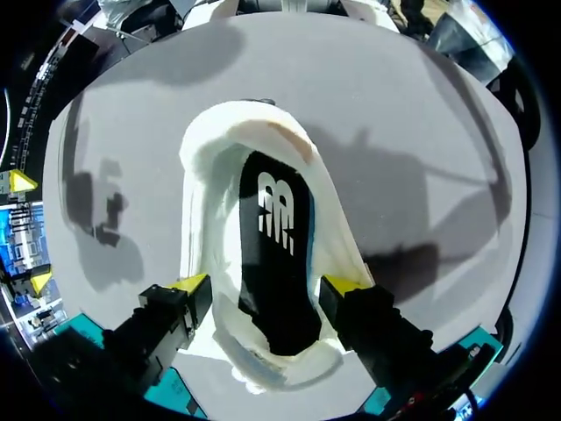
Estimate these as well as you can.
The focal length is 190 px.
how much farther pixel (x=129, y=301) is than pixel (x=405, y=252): 0.034 metres.
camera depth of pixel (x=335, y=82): 0.167 metres.
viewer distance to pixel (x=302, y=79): 0.170 metres.
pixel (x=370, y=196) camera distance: 0.176 metres.
